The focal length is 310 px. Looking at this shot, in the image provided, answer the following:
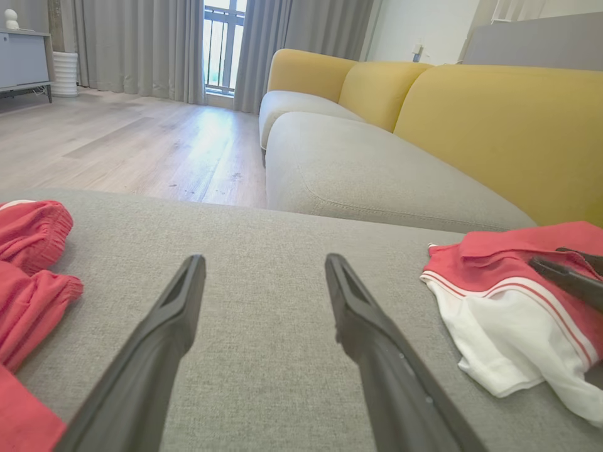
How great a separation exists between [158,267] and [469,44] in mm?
1986

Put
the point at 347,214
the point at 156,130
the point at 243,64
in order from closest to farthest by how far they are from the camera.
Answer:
the point at 347,214, the point at 156,130, the point at 243,64

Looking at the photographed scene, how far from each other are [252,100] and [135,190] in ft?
8.31

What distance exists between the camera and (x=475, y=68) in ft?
3.93

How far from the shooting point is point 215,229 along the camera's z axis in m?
0.32

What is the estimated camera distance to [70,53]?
7.654 feet

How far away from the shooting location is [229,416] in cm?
15.1

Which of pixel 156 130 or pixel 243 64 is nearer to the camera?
pixel 156 130

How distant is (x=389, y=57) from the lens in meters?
2.60

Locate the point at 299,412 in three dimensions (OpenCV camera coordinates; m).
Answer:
(-0.001, 0.102, 0.163)

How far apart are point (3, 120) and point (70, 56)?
1.09m

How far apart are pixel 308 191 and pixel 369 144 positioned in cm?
45.9

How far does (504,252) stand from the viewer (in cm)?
28.9

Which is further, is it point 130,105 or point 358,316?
point 130,105

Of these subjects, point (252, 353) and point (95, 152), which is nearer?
point (252, 353)

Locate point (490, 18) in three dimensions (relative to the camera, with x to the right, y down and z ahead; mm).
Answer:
(919, -1012, 1599)

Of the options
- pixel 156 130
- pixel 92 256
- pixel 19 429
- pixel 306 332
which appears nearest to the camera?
pixel 19 429

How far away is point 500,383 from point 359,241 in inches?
7.45

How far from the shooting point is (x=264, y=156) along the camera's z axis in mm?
1955

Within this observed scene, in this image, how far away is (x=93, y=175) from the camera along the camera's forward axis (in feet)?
3.99

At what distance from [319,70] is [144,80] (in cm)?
193.2

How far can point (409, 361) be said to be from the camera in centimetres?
6.8

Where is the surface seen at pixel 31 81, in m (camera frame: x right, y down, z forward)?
(-1.890, -1.030, 1.918)
